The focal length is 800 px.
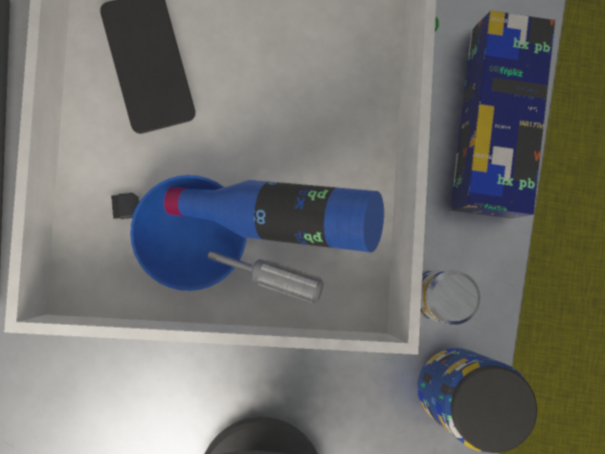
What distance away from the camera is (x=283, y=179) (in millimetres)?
907

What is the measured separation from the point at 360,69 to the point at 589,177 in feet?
3.768

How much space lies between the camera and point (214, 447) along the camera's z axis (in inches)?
33.70

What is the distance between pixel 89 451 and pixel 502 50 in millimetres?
625

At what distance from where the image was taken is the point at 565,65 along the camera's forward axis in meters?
1.901

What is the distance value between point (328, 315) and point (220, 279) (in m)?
0.134

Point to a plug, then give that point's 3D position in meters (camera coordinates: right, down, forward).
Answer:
(123, 205), at (-0.197, -0.024, 0.885)

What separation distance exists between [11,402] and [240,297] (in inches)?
10.82

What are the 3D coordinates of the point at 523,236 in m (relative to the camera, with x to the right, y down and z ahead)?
(0.254, 0.010, 0.928)

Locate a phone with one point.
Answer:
(147, 61)

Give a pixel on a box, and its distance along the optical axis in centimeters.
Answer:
(503, 115), 85.8 centimeters

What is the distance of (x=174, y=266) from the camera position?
884 mm

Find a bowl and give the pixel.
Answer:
[181, 239]

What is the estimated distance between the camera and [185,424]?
889 millimetres

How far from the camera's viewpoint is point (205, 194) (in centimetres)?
83.6

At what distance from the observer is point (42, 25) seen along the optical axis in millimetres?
792

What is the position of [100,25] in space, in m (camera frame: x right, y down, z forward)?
(-0.227, -0.227, 0.900)

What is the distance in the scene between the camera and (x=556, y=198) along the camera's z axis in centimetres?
188.4
